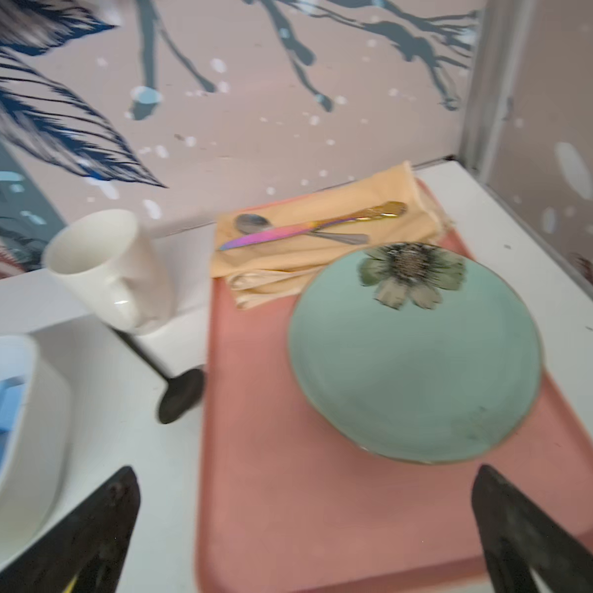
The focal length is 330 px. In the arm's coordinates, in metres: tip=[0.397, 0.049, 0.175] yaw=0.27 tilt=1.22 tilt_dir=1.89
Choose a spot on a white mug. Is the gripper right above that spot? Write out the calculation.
White mug: at (115, 293)
Going straight down, the gripper lands at: (339, 562)
Gap right in the image ≈ -0.162 m
Gap up in the image ≈ 0.149 m
Image right, in the arm's axes = (cos(yaw), sin(yaw)) = (cos(0.27), sin(0.27)) = (0.964, 0.267)
Image up, in the arm's axes = (-sin(yaw), cos(yaw)) = (-0.267, 0.964)
Move = gap right * image right + gap up * image up = -0.162 * (0.964, 0.267) + 0.149 * (-0.267, 0.964) = (-0.196, 0.100) m
Target = tip + move = (0.397, 0.049) + (-0.196, 0.100) = (0.201, 0.149) m
Length of the move = sqrt((-0.196)^2 + 0.100^2) = 0.220 m
Lined up (within 0.02 m)? 0.220 >= 0.02, so no
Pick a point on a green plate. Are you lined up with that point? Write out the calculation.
Green plate: at (422, 379)
Going straight down, the gripper lands at: (339, 562)
Gap right in the image ≈ 0.072 m
Gap up in the image ≈ 0.108 m
Image right, in the arm's axes = (cos(yaw), sin(yaw)) = (cos(0.27), sin(0.27)) = (0.964, 0.267)
Image up, in the arm's axes = (-sin(yaw), cos(yaw)) = (-0.267, 0.964)
Move = gap right * image right + gap up * image up = 0.072 * (0.964, 0.267) + 0.108 * (-0.267, 0.964) = (0.041, 0.123) m
Target = tip + move = (0.397, 0.049) + (0.041, 0.123) = (0.438, 0.172) m
Length of the move = sqrt(0.041^2 + 0.123^2) = 0.130 m
Lined up (within 0.02 m)? 0.130 >= 0.02, so no
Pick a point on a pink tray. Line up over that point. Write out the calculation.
Pink tray: at (319, 517)
Going straight down, the gripper lands at: (339, 562)
Gap right in the image ≈ -0.012 m
Gap up in the image ≈ 0.022 m
Image right, in the arm's axes = (cos(yaw), sin(yaw)) = (cos(0.27), sin(0.27)) = (0.964, 0.267)
Image up, in the arm's axes = (-sin(yaw), cos(yaw)) = (-0.267, 0.964)
Move = gap right * image right + gap up * image up = -0.012 * (0.964, 0.267) + 0.022 * (-0.267, 0.964) = (-0.017, 0.018) m
Target = tip + move = (0.397, 0.049) + (-0.017, 0.018) = (0.380, 0.067) m
Length of the move = sqrt((-0.017)^2 + 0.018^2) = 0.025 m
Lined up to begin with (within 0.02 m)? 0.025 >= 0.02, so no
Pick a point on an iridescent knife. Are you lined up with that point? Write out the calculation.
Iridescent knife: at (392, 208)
Going straight down, the gripper lands at: (339, 562)
Gap right in the image ≈ 0.082 m
Gap up in the image ≈ 0.316 m
Image right, in the arm's axes = (cos(yaw), sin(yaw)) = (cos(0.27), sin(0.27)) = (0.964, 0.267)
Image up, in the arm's axes = (-sin(yaw), cos(yaw)) = (-0.267, 0.964)
Move = gap right * image right + gap up * image up = 0.082 * (0.964, 0.267) + 0.316 * (-0.267, 0.964) = (-0.005, 0.327) m
Target = tip + move = (0.397, 0.049) + (-0.005, 0.327) = (0.392, 0.376) m
Length of the move = sqrt((-0.005)^2 + 0.327^2) = 0.327 m
Lined up (within 0.02 m)? 0.327 >= 0.02, so no
